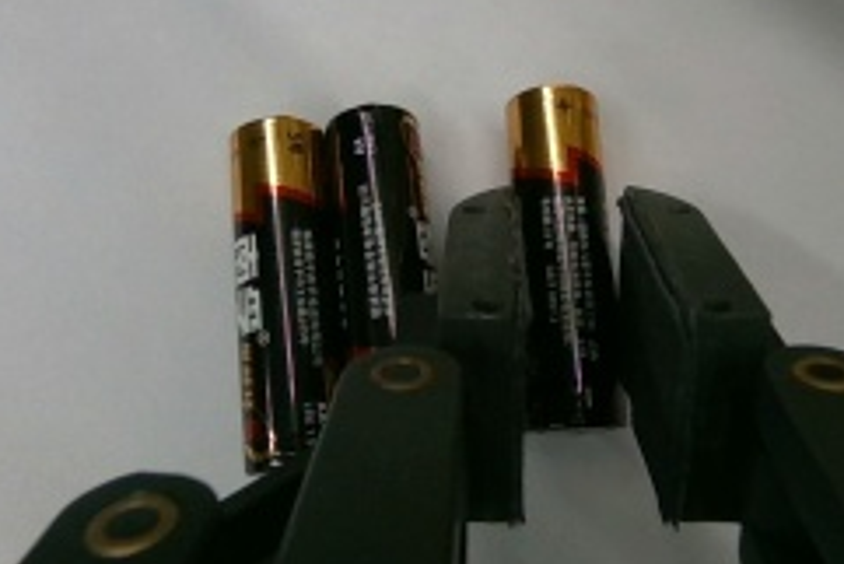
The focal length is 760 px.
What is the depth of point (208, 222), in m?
0.118
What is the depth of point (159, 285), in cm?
11.4
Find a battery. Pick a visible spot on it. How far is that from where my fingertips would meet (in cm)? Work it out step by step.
Where the fingertips would meet: at (565, 250), depth ≈ 11.2 cm
Battery: at (551, 110), depth ≈ 9.3 cm
Ahead = object depth − fingertip depth = 9.3 − 11.2 = -1.9 cm
Right of the fingertips ≈ -0.3 cm
Down from the fingertips ≈ -1.8 cm
Distance = √(ahead² + right² + down²) = √((-1.9)² + (-0.3)² + (-1.8)²) = 2.6 cm
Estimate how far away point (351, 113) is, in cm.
11.1
